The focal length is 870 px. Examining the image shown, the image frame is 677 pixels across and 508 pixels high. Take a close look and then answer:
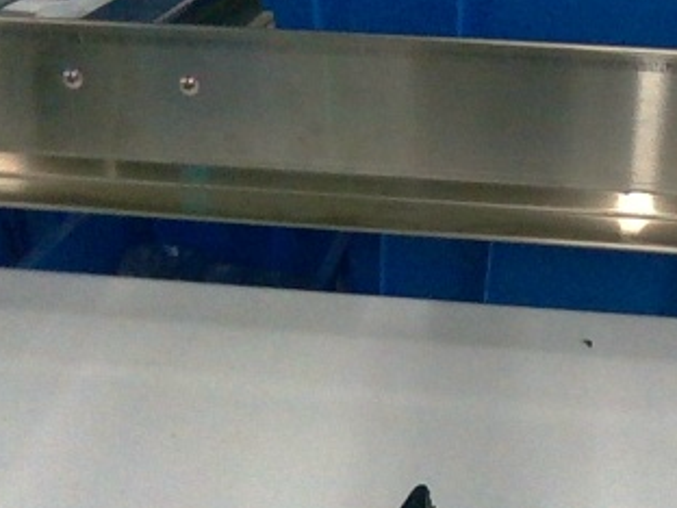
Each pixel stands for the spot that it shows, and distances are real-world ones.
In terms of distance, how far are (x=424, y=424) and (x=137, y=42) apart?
0.729 feet

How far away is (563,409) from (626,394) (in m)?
0.04

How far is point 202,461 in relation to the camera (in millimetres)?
441

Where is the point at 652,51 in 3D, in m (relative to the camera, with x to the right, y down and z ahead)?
(0.129, -0.084, 0.349)

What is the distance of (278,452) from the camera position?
0.44 meters

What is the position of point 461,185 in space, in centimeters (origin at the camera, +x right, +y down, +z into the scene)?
(5.9, -3.3, 41.3)

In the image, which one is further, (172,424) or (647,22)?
(172,424)

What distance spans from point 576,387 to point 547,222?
95 mm

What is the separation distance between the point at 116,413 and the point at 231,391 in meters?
0.06

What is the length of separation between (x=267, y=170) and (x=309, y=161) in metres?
0.02

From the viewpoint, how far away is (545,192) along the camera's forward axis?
406mm

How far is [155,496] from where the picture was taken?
428 mm

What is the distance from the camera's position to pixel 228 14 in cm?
45.9

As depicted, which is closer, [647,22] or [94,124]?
[647,22]

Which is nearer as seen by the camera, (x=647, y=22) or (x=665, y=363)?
(x=647, y=22)

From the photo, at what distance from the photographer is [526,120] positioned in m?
0.38

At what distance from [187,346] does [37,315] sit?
3.82 inches

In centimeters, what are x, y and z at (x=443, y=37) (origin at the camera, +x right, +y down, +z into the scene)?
(4.5, -9.1, 37.0)

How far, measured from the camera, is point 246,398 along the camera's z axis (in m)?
0.47

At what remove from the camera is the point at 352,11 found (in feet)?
1.34

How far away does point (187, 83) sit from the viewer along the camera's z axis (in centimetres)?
41.6
